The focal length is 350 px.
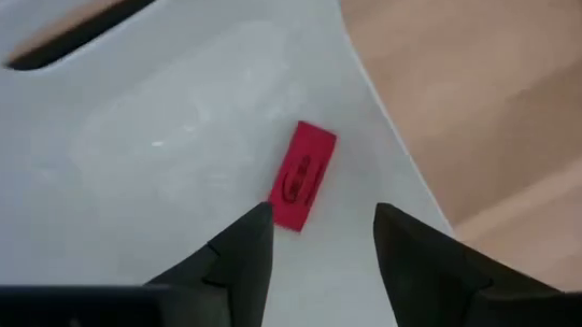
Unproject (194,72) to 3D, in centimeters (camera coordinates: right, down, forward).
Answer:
(-4.5, -4.3, 16.3)

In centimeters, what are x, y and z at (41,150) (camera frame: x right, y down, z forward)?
(-11.8, -0.6, 16.3)

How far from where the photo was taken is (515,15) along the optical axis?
0.169 metres

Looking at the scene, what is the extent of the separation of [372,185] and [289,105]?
0.186 feet

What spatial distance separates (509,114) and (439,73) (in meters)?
0.042

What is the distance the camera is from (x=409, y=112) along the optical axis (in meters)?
0.172

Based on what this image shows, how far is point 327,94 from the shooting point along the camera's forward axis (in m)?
0.168

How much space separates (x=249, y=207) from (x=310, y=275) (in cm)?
4.7

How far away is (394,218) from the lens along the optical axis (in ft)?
0.304

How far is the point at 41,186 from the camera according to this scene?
165 mm

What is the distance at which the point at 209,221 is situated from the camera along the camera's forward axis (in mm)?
170

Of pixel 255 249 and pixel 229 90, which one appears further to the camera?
pixel 229 90

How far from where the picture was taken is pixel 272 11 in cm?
16.3

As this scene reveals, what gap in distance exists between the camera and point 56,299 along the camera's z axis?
0.035 metres

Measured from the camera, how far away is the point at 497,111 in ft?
0.569

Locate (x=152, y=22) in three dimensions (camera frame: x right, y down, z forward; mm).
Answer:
(-64, -65, 160)

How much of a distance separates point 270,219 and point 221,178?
0.242 feet

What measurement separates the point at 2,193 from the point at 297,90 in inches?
5.85

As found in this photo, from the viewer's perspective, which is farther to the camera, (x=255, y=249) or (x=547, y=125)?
(x=547, y=125)

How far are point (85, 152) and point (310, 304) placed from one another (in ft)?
0.435
